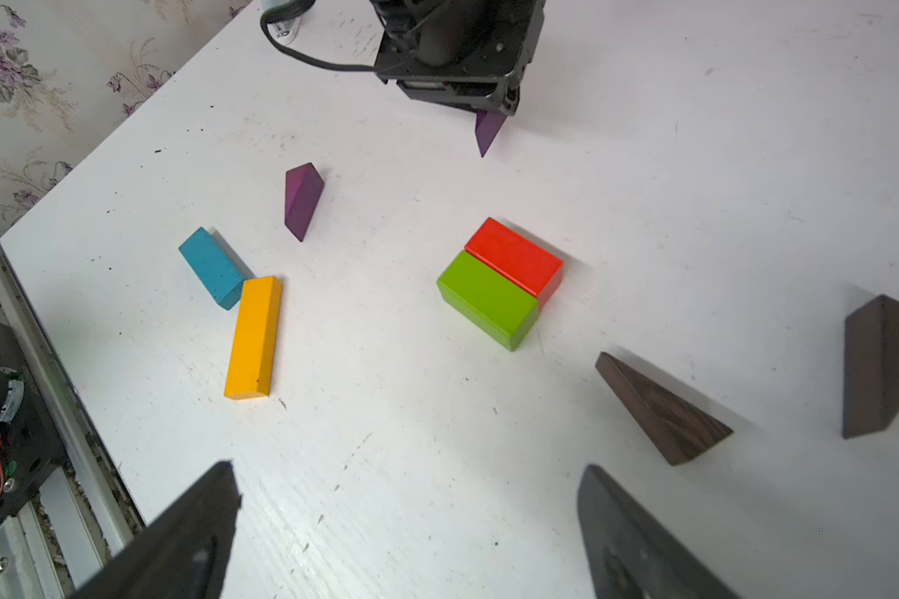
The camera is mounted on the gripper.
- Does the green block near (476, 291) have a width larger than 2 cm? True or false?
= true
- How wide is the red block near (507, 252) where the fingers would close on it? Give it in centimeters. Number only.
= 2.9
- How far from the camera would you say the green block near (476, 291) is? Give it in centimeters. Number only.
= 25.8
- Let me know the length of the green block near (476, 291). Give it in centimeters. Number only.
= 6.4
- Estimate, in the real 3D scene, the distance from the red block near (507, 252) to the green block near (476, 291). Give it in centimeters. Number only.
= 3.3
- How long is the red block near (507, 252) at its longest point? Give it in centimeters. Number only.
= 6.3
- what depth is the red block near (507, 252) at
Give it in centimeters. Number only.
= 26.4
